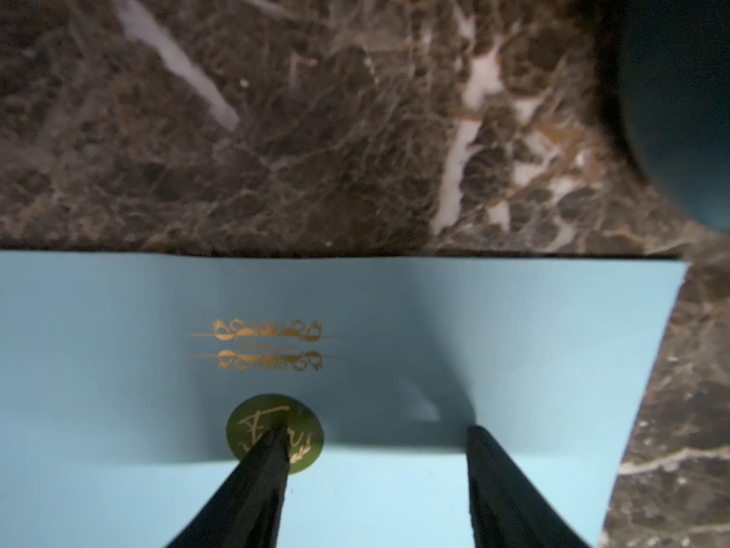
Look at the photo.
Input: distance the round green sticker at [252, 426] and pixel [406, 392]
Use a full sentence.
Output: The real-world distance between the round green sticker at [252, 426] and pixel [406, 392] is approximately 4.7 centimeters.
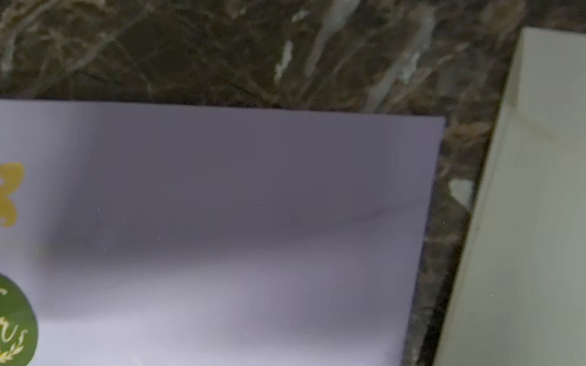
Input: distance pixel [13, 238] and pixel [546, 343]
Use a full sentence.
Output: The real-world distance between pixel [13, 238] and pixel [546, 343] is approximately 13.5 centimeters.
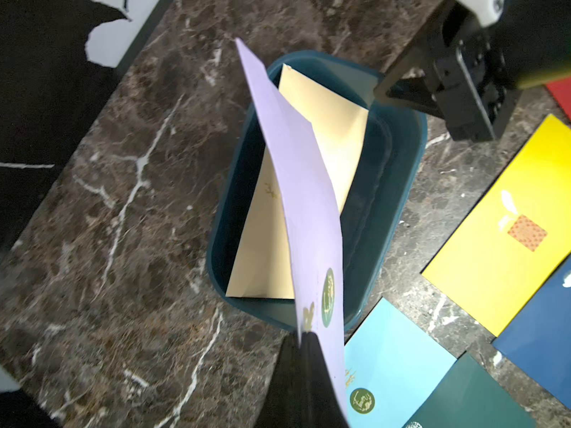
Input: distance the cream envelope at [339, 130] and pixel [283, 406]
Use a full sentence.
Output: The real-world distance between the cream envelope at [339, 130] and pixel [283, 406] is approximately 23.7 centimeters.
